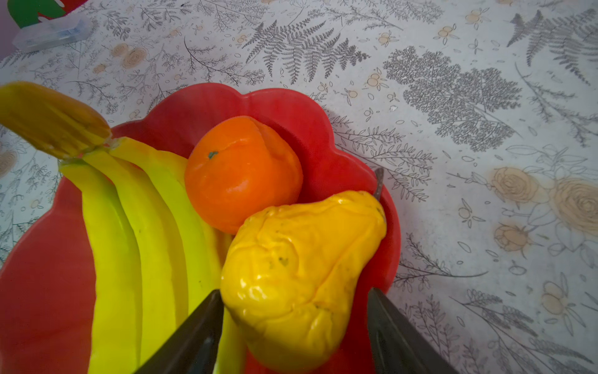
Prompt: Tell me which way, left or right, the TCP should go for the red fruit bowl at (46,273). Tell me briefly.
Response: Left!

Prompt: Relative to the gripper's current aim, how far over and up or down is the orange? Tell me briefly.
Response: Shift 2.7 cm to the left and 3.7 cm up.

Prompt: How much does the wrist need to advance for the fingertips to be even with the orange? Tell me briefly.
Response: That'd be 4.6 cm.

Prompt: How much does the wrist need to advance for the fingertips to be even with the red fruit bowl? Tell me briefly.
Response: The red fruit bowl: 4.7 cm.

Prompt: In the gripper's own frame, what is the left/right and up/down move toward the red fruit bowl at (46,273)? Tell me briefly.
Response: You'd move 17.8 cm to the left and 3.6 cm down.

